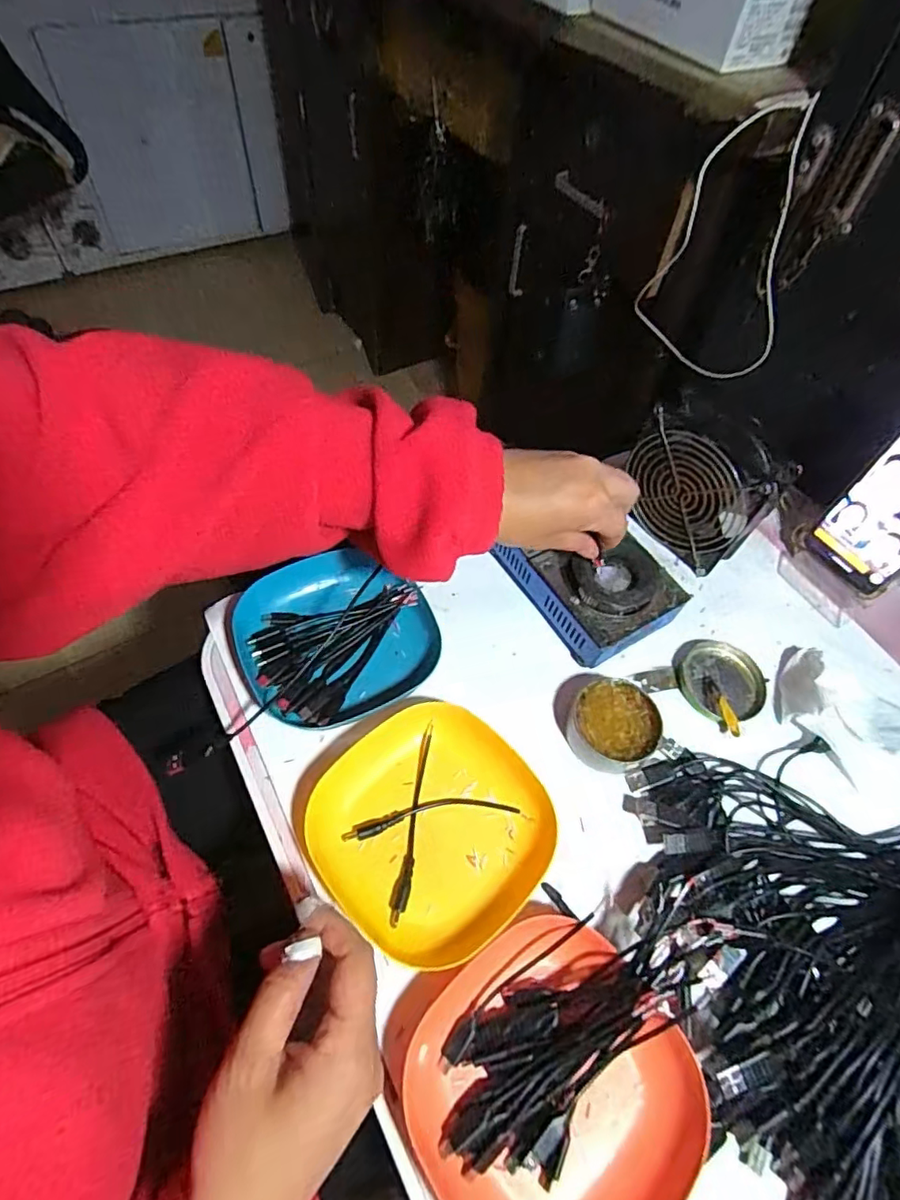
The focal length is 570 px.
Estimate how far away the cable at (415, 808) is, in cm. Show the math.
Opposite edges: (431, 727), (393, 927)
Physical size ≈ 13.6 cm
Apparent size = √((431 - 393)² + (927 - 727)²) = 204 px
Depth = focal length · physical size / apparent size = 570 · 13.6 / 204 = 38.0 cm
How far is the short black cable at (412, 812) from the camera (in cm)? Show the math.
Opposite edges: (341, 837), (519, 807)
Physical size ≈ 12.1 cm
Apparent size = √((519 - 341)² + (837 - 807)²) = 181 px
Depth = focal length · physical size / apparent size = 570 · 12.1 / 181 = 38.1 cm
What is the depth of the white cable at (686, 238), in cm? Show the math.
Opposite edges: (769, 101), (717, 381)
Physical size ≈ 26.9 cm
Apparent size = √((769 - 717)² + (381 - 101)²) = 285 px
Depth = focal length · physical size / apparent size = 570 · 26.9 / 285 = 53.8 cm
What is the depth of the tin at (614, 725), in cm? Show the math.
Opposite edges: (565, 725), (662, 725)
Physical size ≈ 7.2 cm
Apparent size = 662 - 565 = 97 px
Depth = focal length · physical size / apparent size = 570 · 7.2 / 97 = 42.3 cm
